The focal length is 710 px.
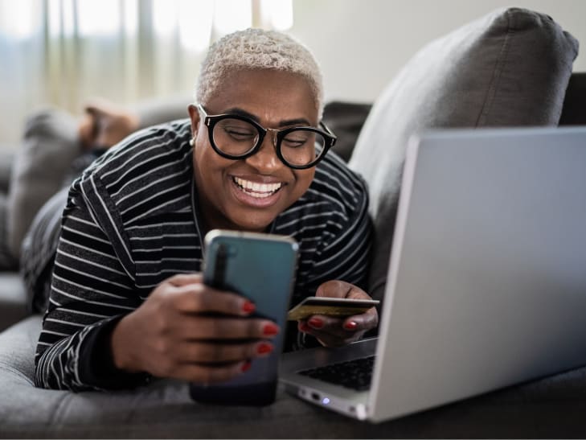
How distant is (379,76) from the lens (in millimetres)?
2481

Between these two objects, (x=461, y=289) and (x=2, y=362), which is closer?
(x=461, y=289)

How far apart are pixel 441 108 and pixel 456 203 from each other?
60 cm

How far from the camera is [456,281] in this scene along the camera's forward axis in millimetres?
690

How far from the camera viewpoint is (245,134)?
1.04 meters

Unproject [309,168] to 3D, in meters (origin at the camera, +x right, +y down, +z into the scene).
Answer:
(0.02, -0.08, 1.09)

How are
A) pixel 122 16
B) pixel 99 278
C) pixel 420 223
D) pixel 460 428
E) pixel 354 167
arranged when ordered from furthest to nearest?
pixel 122 16, pixel 354 167, pixel 99 278, pixel 460 428, pixel 420 223

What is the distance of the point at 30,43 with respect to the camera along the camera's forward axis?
2.89m

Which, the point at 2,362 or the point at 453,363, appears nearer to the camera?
the point at 453,363

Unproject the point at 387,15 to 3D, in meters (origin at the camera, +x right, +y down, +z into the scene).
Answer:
(0.30, -0.65, 2.28)

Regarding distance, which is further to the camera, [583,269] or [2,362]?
[2,362]

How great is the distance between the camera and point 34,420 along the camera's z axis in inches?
29.5

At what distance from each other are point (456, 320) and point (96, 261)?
1.79 feet

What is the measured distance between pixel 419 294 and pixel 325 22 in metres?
2.07

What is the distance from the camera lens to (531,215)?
0.73m

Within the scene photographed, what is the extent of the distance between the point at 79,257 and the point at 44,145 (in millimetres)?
1313

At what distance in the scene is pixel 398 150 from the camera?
50.5 inches

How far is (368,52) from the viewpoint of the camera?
2.48m

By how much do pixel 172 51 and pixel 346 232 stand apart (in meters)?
1.83

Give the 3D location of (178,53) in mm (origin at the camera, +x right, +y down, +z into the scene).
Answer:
(-463, -675, 2855)

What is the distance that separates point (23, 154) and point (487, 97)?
1.58 m

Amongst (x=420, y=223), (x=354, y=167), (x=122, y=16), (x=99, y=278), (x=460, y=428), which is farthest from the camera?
(x=122, y=16)

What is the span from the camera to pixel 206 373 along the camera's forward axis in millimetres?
724
